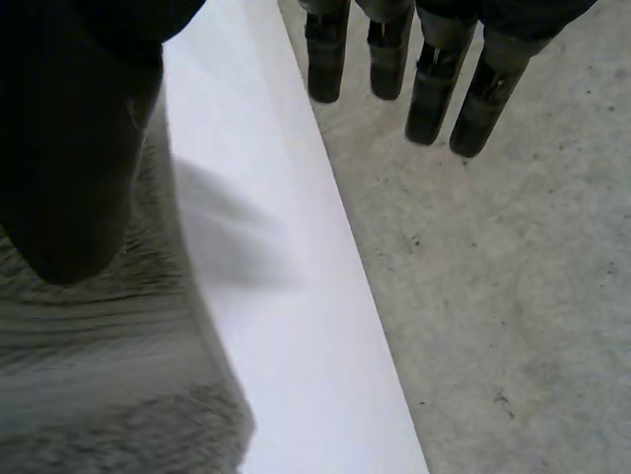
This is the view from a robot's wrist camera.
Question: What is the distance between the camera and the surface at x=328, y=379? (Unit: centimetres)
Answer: Approximately 30.2 cm.

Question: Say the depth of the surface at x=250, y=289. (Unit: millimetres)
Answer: Its depth is about 250 mm.

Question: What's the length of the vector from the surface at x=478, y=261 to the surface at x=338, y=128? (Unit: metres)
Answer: Around 0.267 m.

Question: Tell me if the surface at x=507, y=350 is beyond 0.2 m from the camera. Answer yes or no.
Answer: yes

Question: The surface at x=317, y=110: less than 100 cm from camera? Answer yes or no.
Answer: yes

